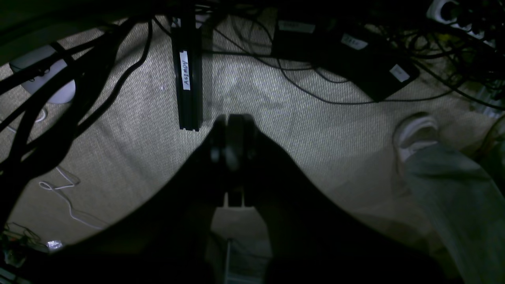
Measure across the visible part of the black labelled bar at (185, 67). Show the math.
Physical size ≈ 6.8 cm
Edges: (174, 68), (201, 67)
Apparent size = √((201 − 174)² + (68 − 67)²) = 27 px
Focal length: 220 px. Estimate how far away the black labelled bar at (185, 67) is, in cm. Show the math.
Depth = focal length × physical size ÷ apparent size = 220 × 6.8 ÷ 27 = 55.4 cm
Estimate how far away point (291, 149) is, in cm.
73.6
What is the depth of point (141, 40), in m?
0.578
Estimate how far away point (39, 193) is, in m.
1.018
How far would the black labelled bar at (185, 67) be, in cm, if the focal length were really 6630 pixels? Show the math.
Depth = focal length × physical size ÷ apparent size = 6630 × 6.8 ÷ 27 = 1669.8 cm
